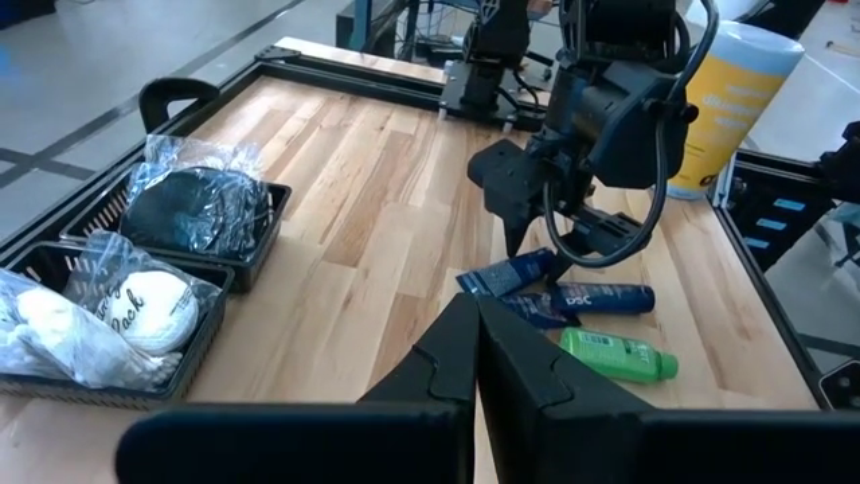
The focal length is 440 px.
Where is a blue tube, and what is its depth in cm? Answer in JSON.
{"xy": [578, 297], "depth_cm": 43.3}
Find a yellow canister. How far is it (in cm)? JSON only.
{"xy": [754, 58], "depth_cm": 51.3}
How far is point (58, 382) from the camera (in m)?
0.26
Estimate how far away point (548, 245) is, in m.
0.52
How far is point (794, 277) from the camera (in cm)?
220.8
